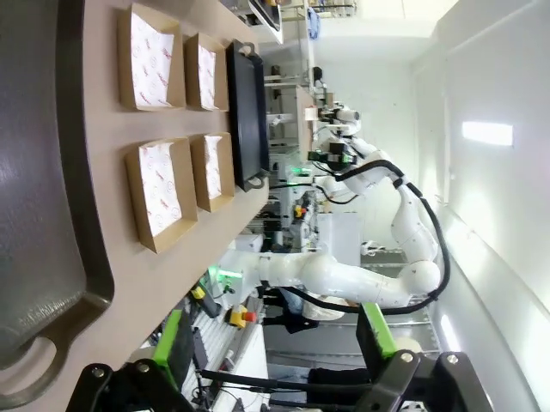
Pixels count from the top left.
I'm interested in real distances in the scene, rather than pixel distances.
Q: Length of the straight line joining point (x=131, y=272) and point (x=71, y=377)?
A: 0.164 m
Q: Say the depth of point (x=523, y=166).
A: 1.997 m
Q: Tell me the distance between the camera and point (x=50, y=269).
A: 0.243 m
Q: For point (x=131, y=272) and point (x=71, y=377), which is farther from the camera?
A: point (x=131, y=272)
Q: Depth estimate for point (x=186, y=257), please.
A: 0.528 m
